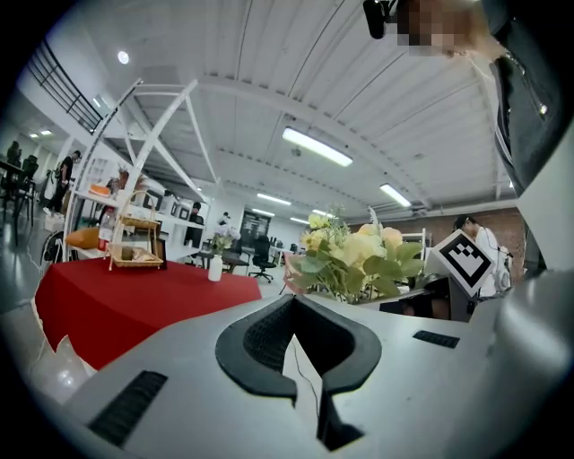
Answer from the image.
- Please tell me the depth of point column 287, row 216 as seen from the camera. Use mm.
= 5004
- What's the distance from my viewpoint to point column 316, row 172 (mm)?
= 3249
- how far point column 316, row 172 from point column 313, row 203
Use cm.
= 191.2
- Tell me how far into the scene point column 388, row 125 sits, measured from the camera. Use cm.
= 140.8
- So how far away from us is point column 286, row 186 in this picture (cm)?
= 430.2
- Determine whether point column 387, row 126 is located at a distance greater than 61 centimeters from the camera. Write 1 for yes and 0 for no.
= 1
